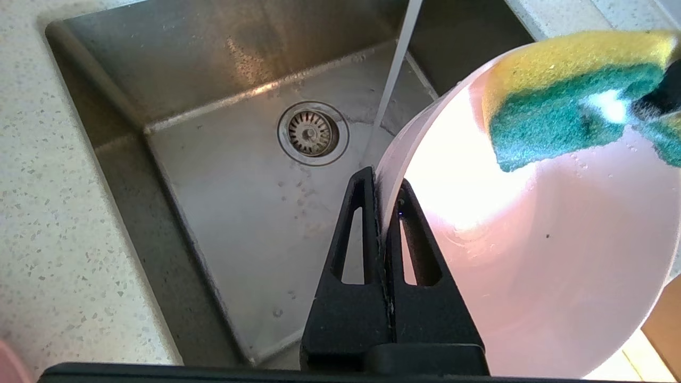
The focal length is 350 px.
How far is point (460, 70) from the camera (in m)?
0.522
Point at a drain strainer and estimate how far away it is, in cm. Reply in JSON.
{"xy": [313, 134], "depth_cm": 56.2}
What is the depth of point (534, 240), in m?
0.169
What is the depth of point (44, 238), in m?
0.250
